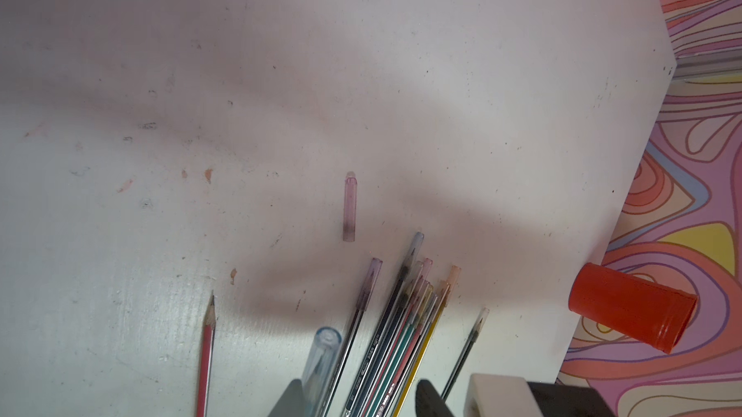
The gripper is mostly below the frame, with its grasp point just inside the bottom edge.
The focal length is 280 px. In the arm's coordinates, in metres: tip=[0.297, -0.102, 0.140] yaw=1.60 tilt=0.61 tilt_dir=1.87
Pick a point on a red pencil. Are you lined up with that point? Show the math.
Red pencil: pixel (208, 331)
Spot straight below the gripper: (259, 268)
Offset right in the image ~ -0.038 m
Offset up in the image ~ -0.034 m
Image right, in the arm's axes = (cos(yaw), sin(yaw)) = (cos(1.60), sin(1.60)) = (-0.029, 1.000)
Image up, in the arm's axes = (-sin(yaw), cos(yaw)) = (-1.000, -0.029)
Move = offset right * image right + offset up * image up = -0.038 * (-0.029, 1.000) + (-0.034) * (-1.000, -0.029) = (0.035, -0.037) m
Goal = tip + move = (0.297, -0.102) + (0.035, -0.037) = (0.332, -0.139) m
Distance to move = sqrt(0.035**2 + (-0.037)**2) = 0.051 m
Lined up (within 0.02 m)? 0.051 >= 0.02, so no
